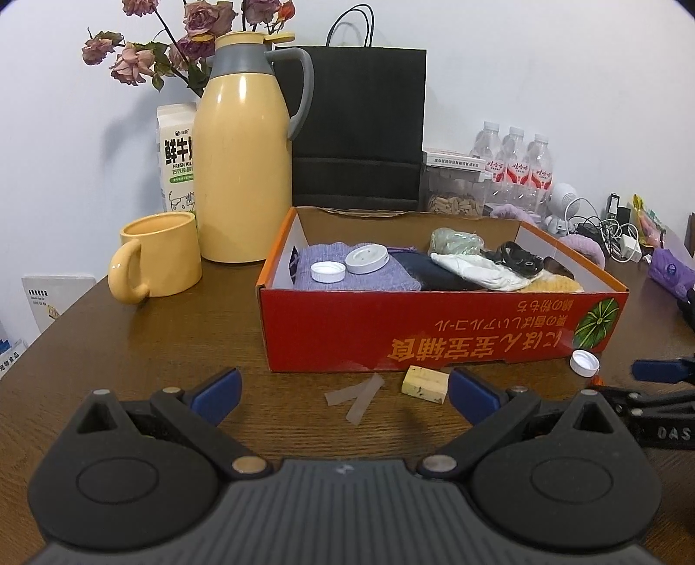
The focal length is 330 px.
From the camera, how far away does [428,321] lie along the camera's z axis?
210mm

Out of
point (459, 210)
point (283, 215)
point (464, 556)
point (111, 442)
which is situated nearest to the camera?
point (464, 556)

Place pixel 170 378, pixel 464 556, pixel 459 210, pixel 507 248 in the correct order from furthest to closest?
pixel 459 210
pixel 507 248
pixel 170 378
pixel 464 556

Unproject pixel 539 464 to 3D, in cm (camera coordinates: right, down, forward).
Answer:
(4.0, 3.6, 5.2)

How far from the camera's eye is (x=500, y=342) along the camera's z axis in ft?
0.741

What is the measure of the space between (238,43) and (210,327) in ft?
1.123

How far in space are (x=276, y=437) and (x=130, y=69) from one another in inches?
19.73

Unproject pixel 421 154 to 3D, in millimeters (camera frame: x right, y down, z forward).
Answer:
(123, -219, 481)

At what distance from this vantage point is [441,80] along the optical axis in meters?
0.520

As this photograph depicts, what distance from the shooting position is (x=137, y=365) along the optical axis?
8.80 inches

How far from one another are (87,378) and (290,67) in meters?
0.511

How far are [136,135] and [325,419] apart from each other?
28.09 inches

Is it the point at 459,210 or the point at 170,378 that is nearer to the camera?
the point at 170,378

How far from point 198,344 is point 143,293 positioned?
112 mm

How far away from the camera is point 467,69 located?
505 millimetres

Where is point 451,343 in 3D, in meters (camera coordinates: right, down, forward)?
(0.076, 0.038, 0.222)

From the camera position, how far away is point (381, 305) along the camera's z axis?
202 millimetres

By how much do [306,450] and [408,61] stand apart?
528 millimetres

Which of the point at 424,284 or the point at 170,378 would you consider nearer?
the point at 170,378

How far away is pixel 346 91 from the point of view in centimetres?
45.1

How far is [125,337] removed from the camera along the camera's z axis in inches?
10.03

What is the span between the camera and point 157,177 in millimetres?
597
